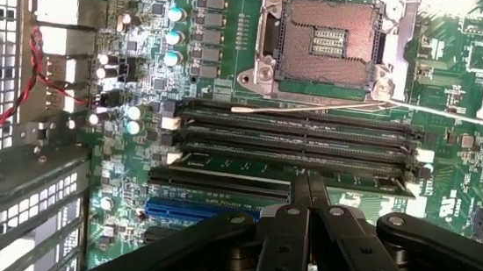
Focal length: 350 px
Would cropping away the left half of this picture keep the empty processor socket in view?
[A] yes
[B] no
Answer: A
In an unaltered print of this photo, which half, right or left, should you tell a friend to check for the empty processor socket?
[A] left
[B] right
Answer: B
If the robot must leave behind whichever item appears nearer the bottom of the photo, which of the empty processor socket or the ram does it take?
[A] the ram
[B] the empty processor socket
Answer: B
